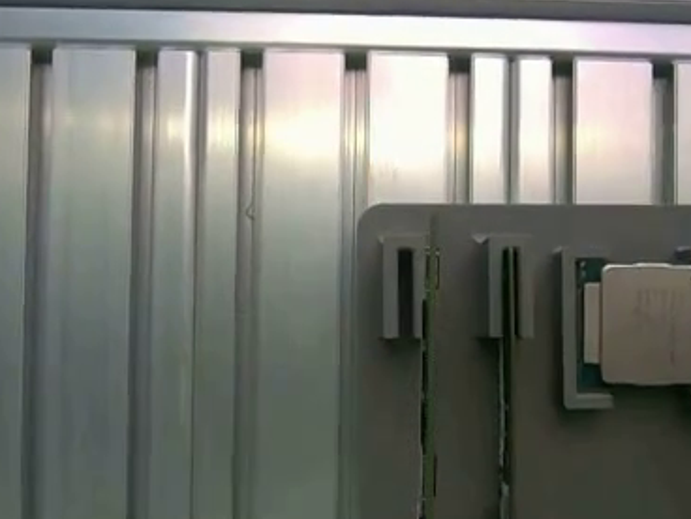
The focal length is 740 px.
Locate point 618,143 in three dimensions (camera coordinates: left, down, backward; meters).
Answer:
(-0.106, -0.045, -0.283)

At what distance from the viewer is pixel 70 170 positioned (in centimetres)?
28.9

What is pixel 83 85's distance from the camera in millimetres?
292

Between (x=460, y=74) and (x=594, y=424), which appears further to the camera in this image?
(x=460, y=74)

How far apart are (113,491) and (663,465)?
0.675 ft

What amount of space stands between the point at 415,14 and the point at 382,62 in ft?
0.084

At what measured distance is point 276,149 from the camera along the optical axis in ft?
0.944

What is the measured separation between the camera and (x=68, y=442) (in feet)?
0.914

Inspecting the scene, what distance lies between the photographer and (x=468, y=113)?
289 mm

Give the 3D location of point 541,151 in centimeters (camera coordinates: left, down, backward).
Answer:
(-7.6, -4.1, -28.5)

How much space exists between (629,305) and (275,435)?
13.8cm

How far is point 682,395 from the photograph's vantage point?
0.867 feet

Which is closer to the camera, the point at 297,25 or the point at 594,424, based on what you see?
the point at 594,424

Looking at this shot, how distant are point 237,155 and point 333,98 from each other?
0.139 feet

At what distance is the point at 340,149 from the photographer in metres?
0.287

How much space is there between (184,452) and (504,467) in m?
0.119

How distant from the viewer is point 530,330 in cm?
24.7

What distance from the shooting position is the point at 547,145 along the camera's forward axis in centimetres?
28.5

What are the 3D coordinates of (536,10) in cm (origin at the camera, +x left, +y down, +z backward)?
(-7.5, -9.7, -29.3)

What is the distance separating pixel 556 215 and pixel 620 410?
0.076 metres

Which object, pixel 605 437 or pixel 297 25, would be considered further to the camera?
pixel 297 25
